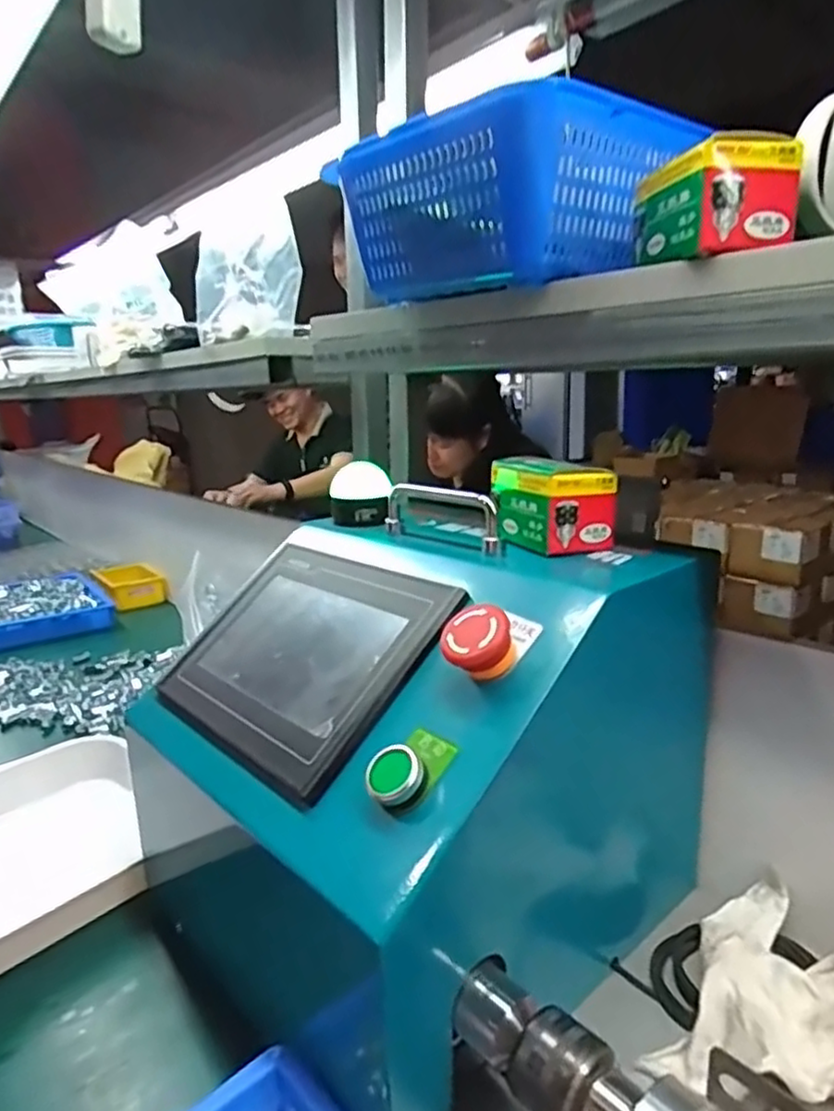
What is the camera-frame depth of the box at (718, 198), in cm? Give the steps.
Opposite edges: (635, 198), (799, 198)
Physical size across the line of sight ≈ 8.8 cm
Size in pixels = 799 − 635 = 164 px
Focal length ≈ 690 px
Depth = focal length × physical size ÷ size in pixels = 690 × 8.8 ÷ 164 = 37.0 cm
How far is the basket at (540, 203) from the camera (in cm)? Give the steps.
Opposite edges: (344, 201), (710, 133)
Physical size across the line of sight ≈ 24.9 cm
Size in pixels = √((710 − 344)² + (201 − 133)²) = 372 px
Depth = focal length × physical size ÷ size in pixels = 690 × 24.9 ÷ 372 = 46.2 cm
